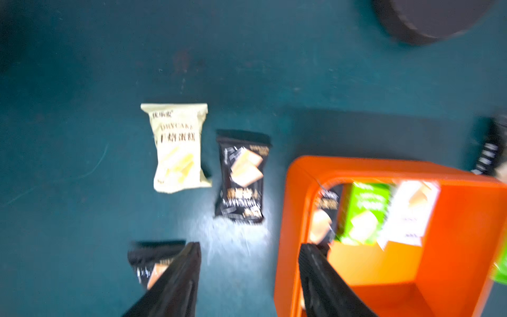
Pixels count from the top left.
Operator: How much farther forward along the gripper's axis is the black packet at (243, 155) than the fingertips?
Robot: 8.0 centimeters
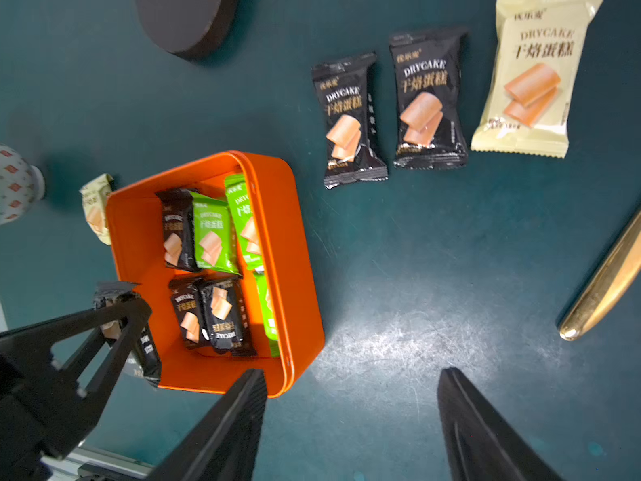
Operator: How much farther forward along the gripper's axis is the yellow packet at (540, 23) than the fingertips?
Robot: 13.6 centimeters
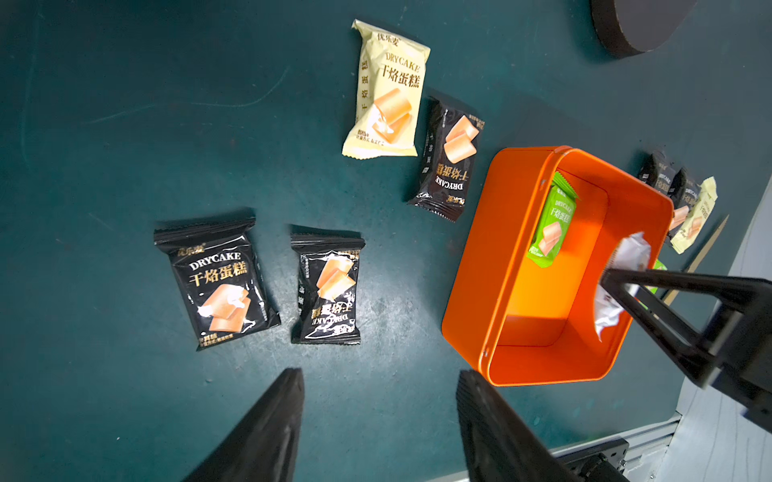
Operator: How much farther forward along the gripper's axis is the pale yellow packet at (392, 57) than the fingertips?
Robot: 13.6 centimeters
